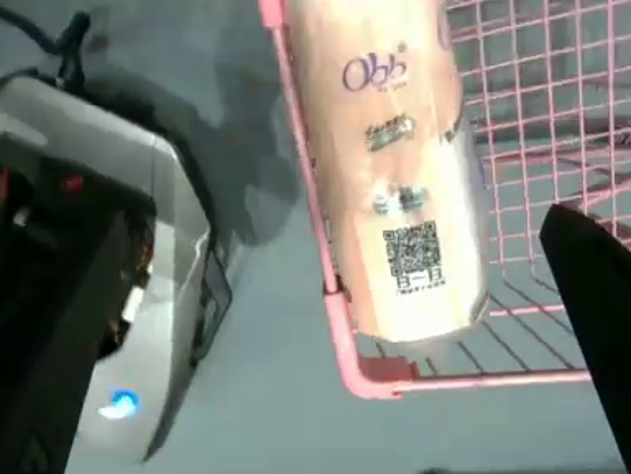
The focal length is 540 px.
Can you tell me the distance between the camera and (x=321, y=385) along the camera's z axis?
3.960ft

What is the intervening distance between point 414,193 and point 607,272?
169mm

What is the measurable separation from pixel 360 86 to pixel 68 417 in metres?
0.199

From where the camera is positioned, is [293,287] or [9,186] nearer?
[9,186]

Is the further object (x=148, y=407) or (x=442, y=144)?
(x=148, y=407)

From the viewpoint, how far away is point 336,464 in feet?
4.267

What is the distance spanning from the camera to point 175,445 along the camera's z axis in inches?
49.60

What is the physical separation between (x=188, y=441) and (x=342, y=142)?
3.816ft

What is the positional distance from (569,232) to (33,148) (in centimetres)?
81.0

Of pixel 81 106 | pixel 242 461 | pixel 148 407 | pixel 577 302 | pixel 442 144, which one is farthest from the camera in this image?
pixel 242 461

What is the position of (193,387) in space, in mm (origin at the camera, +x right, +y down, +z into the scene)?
(-277, 335, 1194)

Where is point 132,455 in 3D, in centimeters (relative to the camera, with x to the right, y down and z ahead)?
(-34.4, 40.5, 98.9)

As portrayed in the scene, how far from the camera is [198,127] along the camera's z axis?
3.303 ft

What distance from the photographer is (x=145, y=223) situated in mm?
815

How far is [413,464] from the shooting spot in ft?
4.289

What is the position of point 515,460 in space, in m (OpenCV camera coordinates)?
(0.474, 0.534, 1.321)

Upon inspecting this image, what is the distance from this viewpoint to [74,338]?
0.321 feet

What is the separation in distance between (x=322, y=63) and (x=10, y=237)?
0.758 meters

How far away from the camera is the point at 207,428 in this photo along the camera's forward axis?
4.082 feet

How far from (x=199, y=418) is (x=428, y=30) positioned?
1.149 meters

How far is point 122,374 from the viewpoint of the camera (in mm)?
906

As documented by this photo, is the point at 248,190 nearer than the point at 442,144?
No

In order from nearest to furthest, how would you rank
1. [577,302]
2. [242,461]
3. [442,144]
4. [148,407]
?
1. [577,302]
2. [442,144]
3. [148,407]
4. [242,461]
